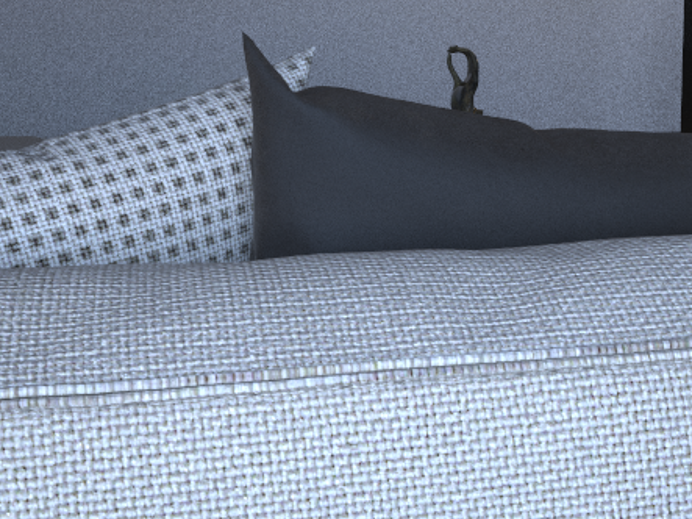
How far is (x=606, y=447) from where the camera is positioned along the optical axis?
742 millimetres

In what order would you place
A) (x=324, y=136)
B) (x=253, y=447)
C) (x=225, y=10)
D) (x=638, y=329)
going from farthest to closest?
(x=225, y=10) → (x=324, y=136) → (x=638, y=329) → (x=253, y=447)

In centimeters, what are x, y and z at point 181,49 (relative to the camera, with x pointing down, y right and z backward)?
(-84, -65, -580)

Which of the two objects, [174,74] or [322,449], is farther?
[174,74]

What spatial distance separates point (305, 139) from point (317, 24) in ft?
16.1

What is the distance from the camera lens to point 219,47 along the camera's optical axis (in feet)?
19.1

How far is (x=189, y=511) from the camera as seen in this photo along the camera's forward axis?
723 mm

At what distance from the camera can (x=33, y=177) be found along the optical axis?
1020 mm

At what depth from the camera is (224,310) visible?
79 cm

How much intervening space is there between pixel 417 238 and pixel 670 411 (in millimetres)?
309

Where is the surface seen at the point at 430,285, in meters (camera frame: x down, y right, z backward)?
(0.02, 0.05, -0.82)

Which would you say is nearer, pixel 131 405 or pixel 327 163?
pixel 131 405

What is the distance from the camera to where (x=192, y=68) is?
19.1ft

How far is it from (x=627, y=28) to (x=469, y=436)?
5.47 metres

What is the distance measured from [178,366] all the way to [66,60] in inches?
204

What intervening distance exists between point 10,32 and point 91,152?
4876 millimetres

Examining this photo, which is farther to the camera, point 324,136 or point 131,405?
point 324,136

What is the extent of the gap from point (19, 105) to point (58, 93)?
16 cm

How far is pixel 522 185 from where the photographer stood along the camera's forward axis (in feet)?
3.33

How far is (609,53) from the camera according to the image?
5984 mm

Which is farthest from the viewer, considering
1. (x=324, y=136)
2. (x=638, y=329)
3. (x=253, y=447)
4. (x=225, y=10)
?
(x=225, y=10)

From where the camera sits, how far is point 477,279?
0.83 meters

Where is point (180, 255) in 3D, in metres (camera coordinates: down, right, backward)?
(0.00, -0.12, -1.06)
